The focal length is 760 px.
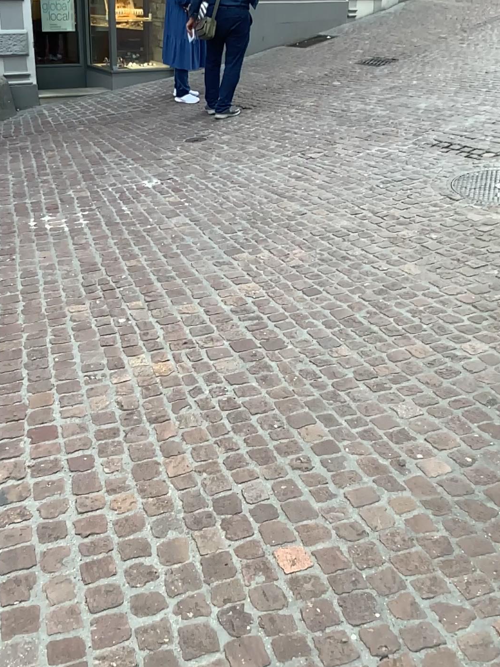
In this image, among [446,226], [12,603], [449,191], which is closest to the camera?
[12,603]

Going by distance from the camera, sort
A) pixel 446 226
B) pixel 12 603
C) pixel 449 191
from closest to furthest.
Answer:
1. pixel 12 603
2. pixel 446 226
3. pixel 449 191

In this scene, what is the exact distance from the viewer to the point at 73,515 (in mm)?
2213

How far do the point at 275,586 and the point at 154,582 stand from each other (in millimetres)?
315

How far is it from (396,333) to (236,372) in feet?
2.45

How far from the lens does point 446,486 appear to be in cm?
229

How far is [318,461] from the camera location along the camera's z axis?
242cm

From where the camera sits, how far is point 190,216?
4.72 meters

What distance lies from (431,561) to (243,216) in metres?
3.02

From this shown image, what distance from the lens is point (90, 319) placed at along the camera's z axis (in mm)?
3440

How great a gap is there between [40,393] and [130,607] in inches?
46.0

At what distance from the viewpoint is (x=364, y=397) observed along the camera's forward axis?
2.77 meters

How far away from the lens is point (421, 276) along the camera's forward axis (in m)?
3.76

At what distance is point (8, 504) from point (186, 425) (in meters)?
0.64

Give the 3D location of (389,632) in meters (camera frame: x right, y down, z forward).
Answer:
(0.33, 0.70, 1.79)

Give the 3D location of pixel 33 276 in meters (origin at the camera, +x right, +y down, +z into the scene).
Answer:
(-1.14, -0.30, 3.97)

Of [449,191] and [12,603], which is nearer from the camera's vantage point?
[12,603]

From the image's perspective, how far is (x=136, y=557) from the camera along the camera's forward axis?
2051mm

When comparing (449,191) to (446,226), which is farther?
(449,191)

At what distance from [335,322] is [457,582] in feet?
5.11

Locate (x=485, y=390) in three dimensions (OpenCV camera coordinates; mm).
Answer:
(864, 209, 2793)

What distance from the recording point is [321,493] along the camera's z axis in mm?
2269
